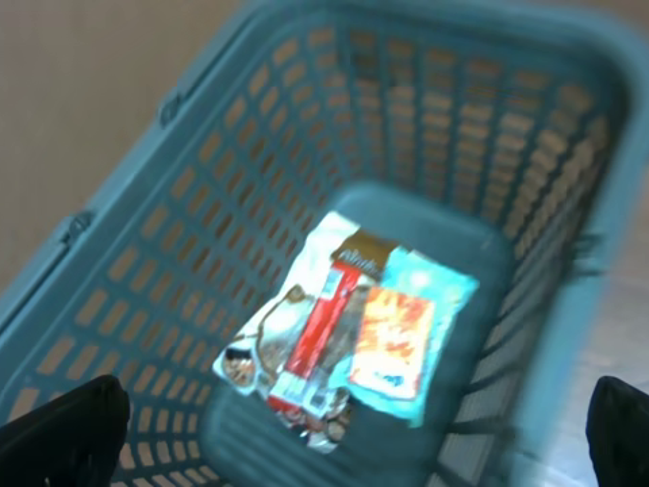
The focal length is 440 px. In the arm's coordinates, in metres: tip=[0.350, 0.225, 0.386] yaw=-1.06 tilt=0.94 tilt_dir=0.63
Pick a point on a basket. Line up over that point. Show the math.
Basket: pixel (188, 203)
Going straight down, the gripper lands at: (408, 453)
Offset right in the picture ≈ -0.157 m
Offset up in the picture ≈ 0.172 m
Picture right, in the arm's axes = (cos(yaw), sin(yaw)) = (cos(-1.06), sin(-1.06)) = (0.489, -0.872)
Picture up, in the arm's axes = (-sin(yaw), cos(yaw)) = (0.872, 0.489)
Move = offset right × picture right + offset up × picture up = -0.157 × (0.489, -0.872) + 0.172 × (0.872, 0.489) = (0.073, 0.221) m
Target = tip + move = (0.350, 0.225) + (0.073, 0.221) = (0.423, 0.446) m
Length of the move = √(0.073² + 0.221²) = 0.233 m
Already lined up (within 0.02 m)? 0.233 ≥ 0.02, so no
